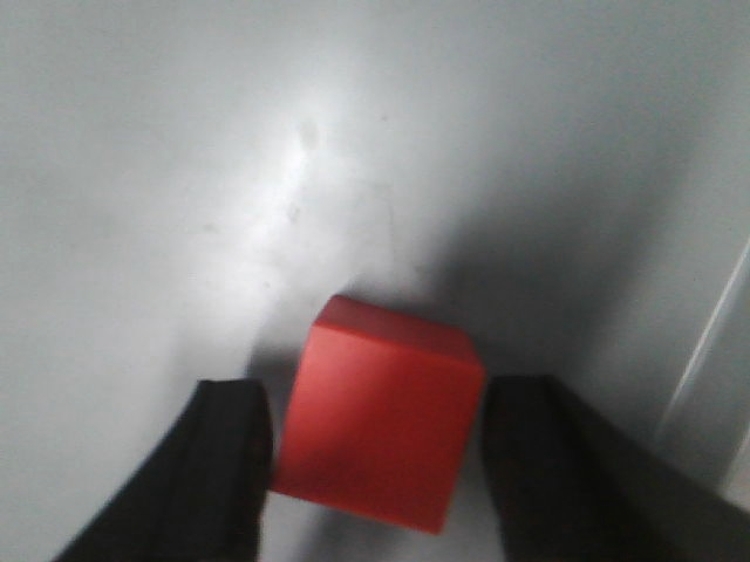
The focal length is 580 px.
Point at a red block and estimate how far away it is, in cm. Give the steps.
Position in the image: (389, 383)
Edges: (293, 389), (467, 437)
Size in the image = √((467 − 293)² + (437 − 389)²) = 180 px
Physical size ≈ 3.5 cm
Distance from the camera = focal length × physical size / size in the image = 580 × 3.5 / 180 = 11.3 cm
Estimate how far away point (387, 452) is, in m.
0.12
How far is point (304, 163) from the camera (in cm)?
15.5
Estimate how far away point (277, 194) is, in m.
0.16
